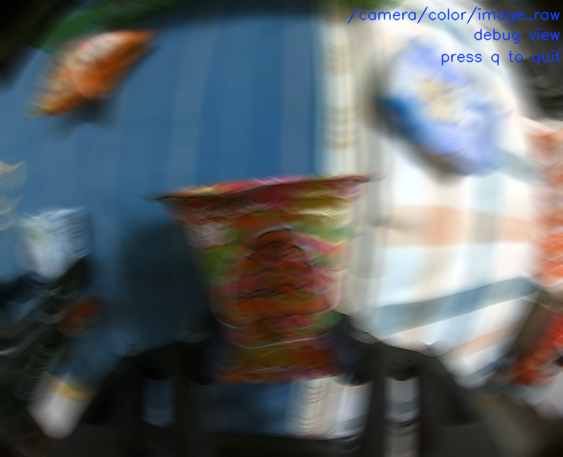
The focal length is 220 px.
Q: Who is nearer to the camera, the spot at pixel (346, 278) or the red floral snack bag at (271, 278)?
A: The red floral snack bag at (271, 278).
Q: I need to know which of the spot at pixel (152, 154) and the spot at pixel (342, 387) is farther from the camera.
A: The spot at pixel (342, 387).
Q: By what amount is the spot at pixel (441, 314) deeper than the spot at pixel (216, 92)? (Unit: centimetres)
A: Approx. 5.2 cm.
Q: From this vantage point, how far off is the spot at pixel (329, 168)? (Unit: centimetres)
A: Approx. 14.3 cm.
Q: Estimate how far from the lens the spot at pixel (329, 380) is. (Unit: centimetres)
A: Approx. 17.8 cm.
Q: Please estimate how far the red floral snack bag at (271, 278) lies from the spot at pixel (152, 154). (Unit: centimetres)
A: Approx. 13.1 cm.
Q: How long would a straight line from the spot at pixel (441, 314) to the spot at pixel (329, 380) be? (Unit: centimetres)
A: Approx. 14.2 cm.
